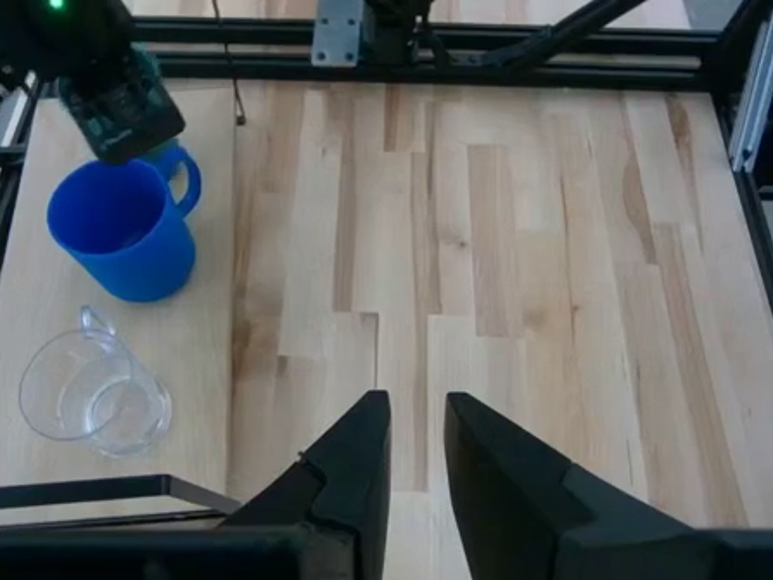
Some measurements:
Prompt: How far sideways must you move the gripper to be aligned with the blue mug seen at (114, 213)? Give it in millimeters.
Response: That's 217 millimeters left.

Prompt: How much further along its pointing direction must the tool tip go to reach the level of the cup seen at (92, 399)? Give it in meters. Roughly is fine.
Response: 0.29 meters along the approach axis.

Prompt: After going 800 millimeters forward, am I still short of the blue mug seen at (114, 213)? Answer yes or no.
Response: No

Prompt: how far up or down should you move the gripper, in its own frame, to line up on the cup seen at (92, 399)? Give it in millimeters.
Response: It's 151 millimeters down.

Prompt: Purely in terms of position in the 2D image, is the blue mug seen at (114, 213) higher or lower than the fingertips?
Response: In the 2D image, the blue mug seen at (114, 213) appears higher than the fingertips.

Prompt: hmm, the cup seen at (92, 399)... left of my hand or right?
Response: I'm going with left.

